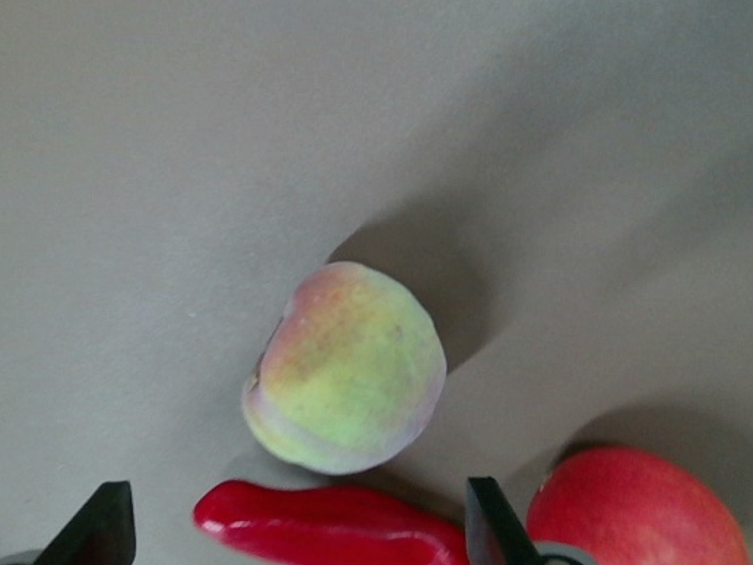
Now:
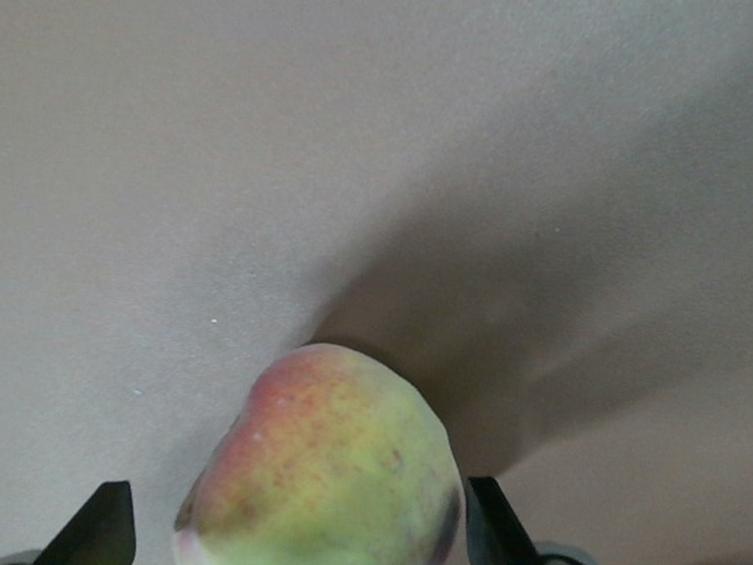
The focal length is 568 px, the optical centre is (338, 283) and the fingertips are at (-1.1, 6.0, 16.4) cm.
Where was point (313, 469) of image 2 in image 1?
[343, 338]
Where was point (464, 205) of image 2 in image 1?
[439, 155]
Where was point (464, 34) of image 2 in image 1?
[432, 28]
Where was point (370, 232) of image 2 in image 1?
[370, 178]
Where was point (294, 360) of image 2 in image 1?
[322, 272]
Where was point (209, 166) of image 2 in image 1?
[244, 134]
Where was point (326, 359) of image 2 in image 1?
[345, 270]
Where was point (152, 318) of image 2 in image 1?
[203, 255]
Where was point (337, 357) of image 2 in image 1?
[352, 269]
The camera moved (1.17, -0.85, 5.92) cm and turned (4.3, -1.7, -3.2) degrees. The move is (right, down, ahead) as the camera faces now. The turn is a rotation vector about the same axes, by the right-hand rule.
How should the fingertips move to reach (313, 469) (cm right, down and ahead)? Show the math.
Same point in image 1: (343, 338)
Lens distortion: small
Without the rotation = (343, 338) rotated by (-4.3, 1.7, 3.2) degrees = (356, 382)
Shift in y = 382 - 469 = -87 px
Pixels from centre = 382 - 283 = 99 px
Depth = (focal length × move down - pixels from centre × move ahead) / shift = (568 × (-0.85) - 99 × 5.92) / (-87) = (-482.8 - 586.08) / (-87) = -1068.88 / (-87) = 12.3 cm
Right of the camera = (x - centre x) × depth / focal length = (313 - 338) × 12.3 / 568 = -0.5 cm
Down from the camera = (y - centre y) × depth / focal length = (469 - 283) × 12.3 / 568 = 4.0 cm
From the fingertips = (right, down, depth) - fingertips = (-0.5, 4.0, 12.3) - (-1.1, 6.0, 16.4) = (0.6, -2.0, -4.1) cm
Between the fingers? no
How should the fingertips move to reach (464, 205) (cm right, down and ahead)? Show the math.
Same point in image 1: (439, 155)
Lens distortion: small
Without the rotation = (439, 155) rotated by (-4.3, 1.7, 3.2) degrees = (461, 205)
Shift in x = 461 - 464 = -3 px, too small to triangulate
Estimated depth ≈ 15.7 cm
Right of the camera = (x - centre x) × depth / focal length = (464 - 338) × 15.7 / 568 = 3.5 cm
Down from the camera = (y - centre y) × depth / focal length = (205 - 283) × 15.7 / 568 = -2.2 cm
From the fingertips = (right, down, depth) - fingertips = (3.5, -2.2, 15.7) - (-1.1, 6.0, 16.4) = (4.6, -8.2, -0.7) cm
Between the fingers? no
